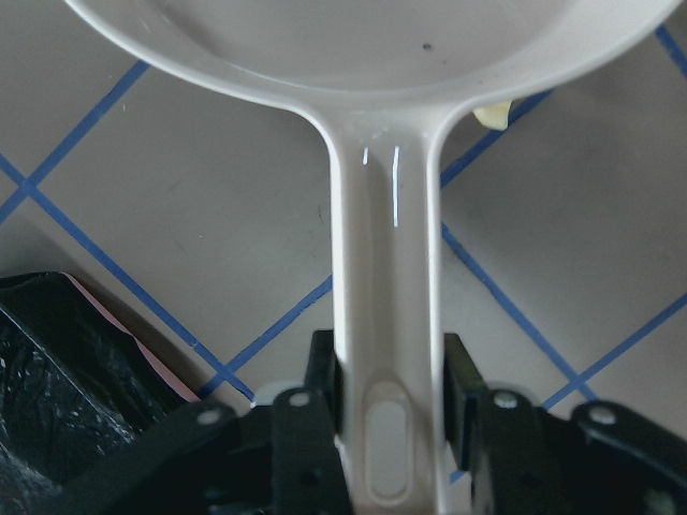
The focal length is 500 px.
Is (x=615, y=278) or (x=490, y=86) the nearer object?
(x=490, y=86)

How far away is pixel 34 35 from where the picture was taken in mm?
403

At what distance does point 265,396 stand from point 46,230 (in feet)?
1.319

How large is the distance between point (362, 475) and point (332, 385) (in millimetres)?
34

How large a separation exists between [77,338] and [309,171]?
23.0 centimetres

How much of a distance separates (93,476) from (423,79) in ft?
0.477

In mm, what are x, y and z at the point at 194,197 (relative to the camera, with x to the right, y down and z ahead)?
(-132, -50, 428)

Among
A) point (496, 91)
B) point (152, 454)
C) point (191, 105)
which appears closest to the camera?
point (152, 454)

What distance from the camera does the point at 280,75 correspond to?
17.2 cm

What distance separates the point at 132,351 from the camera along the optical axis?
42.1 centimetres

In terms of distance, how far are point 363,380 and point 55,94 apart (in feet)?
1.323

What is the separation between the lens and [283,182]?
426mm

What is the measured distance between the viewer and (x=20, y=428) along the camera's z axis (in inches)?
17.26

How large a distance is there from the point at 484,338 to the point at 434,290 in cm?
33.7

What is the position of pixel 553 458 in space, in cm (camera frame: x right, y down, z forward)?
(3.7, 3.6, 8.9)

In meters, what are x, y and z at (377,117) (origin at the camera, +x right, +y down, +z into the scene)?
(0.008, -0.040, 0.143)

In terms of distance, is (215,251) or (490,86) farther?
(215,251)

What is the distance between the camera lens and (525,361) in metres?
0.459

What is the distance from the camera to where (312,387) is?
114 mm

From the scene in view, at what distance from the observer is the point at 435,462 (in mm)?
139

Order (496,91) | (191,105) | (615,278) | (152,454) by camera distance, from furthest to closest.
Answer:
(615,278) → (191,105) → (496,91) → (152,454)

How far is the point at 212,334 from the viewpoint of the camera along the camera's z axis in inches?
17.56

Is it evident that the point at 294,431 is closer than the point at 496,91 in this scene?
Yes
